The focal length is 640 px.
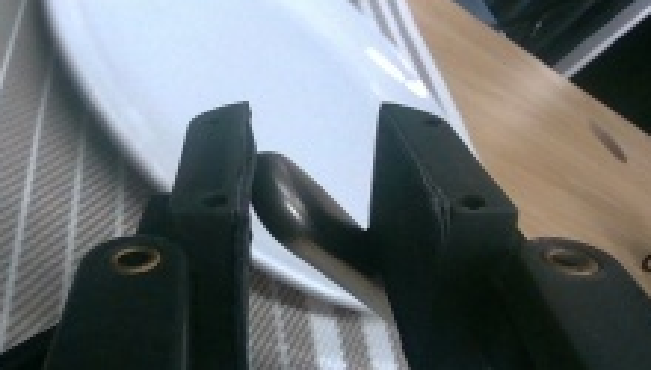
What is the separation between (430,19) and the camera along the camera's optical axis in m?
0.480

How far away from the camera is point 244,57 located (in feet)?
0.878

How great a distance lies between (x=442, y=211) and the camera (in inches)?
3.14

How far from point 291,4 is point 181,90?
101 millimetres

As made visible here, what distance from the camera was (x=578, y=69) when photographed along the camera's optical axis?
1.579 metres

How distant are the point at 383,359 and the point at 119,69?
12.8 centimetres

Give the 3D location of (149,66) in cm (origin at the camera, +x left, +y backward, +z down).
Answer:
(6.3, -22.2, -4.2)

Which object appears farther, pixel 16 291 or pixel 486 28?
pixel 486 28

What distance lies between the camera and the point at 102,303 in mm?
63

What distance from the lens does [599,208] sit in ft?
1.502

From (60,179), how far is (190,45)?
0.097m

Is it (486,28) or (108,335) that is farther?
(486,28)

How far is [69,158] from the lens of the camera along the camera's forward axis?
17.6 cm

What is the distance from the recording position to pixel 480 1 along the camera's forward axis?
1.407m

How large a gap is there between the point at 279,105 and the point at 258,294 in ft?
0.316

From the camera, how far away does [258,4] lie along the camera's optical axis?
294 millimetres

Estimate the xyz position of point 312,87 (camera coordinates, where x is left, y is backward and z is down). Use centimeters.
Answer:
(0.7, -28.8, -4.4)

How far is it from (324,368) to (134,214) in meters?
0.071

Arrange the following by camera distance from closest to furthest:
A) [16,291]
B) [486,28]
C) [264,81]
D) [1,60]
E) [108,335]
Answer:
[108,335] < [16,291] < [1,60] < [264,81] < [486,28]

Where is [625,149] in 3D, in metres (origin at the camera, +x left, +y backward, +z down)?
(-0.275, -0.625, -0.034)

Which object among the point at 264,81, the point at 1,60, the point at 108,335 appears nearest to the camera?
the point at 108,335
